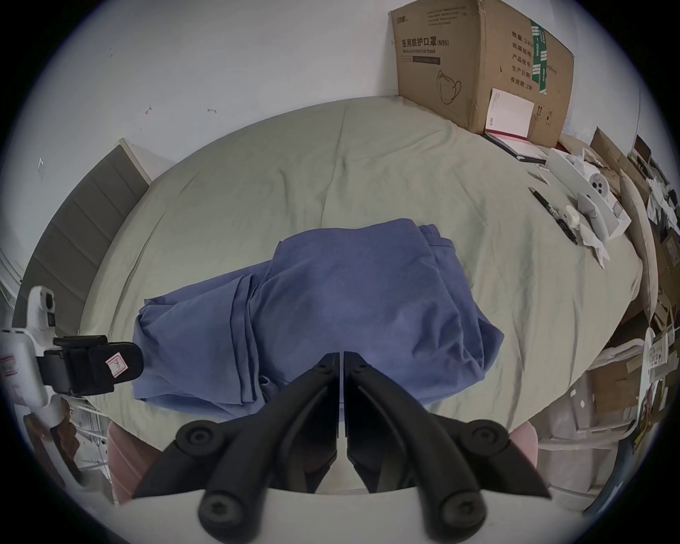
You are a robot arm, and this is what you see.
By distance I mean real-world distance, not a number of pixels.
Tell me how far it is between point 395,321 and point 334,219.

16.0 cm

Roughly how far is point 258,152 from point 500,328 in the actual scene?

63.6 cm

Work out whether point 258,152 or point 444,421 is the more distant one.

Point 258,152

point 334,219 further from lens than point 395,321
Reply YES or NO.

YES

